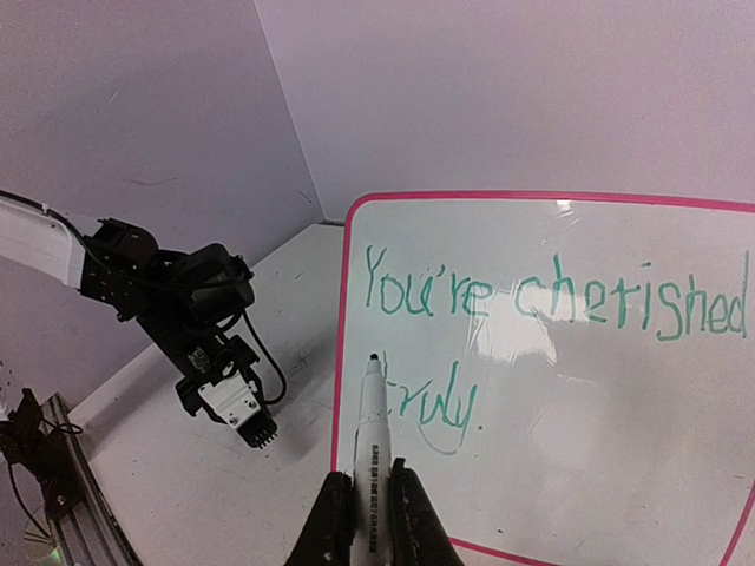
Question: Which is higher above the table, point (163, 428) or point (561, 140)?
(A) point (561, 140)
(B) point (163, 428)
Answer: (A) point (561, 140)

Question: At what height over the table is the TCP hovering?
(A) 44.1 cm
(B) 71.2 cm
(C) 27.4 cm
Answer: (C) 27.4 cm

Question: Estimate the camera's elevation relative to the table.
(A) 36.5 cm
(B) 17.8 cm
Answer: (A) 36.5 cm

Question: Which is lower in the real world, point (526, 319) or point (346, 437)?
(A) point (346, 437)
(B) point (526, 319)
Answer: (A) point (346, 437)

